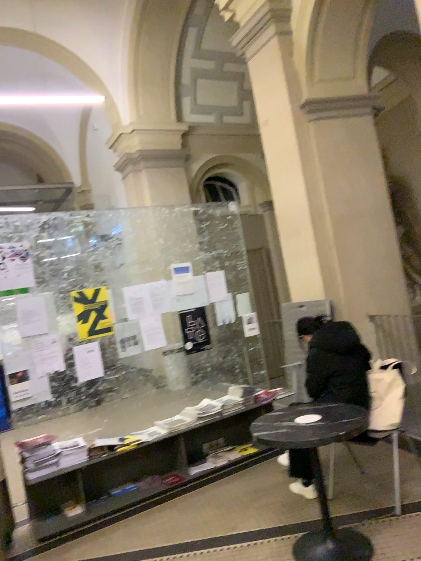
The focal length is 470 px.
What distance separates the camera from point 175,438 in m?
4.05

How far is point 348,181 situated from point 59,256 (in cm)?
292

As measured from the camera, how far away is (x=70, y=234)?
3.95 m

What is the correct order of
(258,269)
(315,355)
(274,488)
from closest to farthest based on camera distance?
(315,355) → (274,488) → (258,269)

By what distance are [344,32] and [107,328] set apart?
3.72 meters

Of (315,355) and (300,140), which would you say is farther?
(300,140)

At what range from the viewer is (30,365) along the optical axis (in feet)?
12.1

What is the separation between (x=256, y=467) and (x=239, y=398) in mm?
678

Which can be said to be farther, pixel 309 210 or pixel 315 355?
pixel 309 210

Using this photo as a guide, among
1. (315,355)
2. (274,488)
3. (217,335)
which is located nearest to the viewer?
(315,355)

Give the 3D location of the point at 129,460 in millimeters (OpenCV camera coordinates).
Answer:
(-677, 1571, 3939)

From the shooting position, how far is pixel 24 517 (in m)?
3.44

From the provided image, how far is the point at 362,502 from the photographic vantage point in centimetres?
294

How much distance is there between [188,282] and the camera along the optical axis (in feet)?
14.5

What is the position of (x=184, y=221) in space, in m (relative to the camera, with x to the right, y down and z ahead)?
(-0.24, -0.51, 4.50)

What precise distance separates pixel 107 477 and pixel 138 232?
2112mm

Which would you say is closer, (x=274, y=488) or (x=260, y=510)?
(x=260, y=510)

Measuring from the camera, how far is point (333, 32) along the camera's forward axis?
4.61 meters

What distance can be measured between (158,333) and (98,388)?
70 centimetres

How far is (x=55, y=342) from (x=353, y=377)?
233cm

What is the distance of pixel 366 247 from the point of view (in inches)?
187

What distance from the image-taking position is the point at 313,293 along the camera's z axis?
480cm

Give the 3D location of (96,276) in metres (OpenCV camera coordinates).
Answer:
(-0.98, 0.01, 4.03)
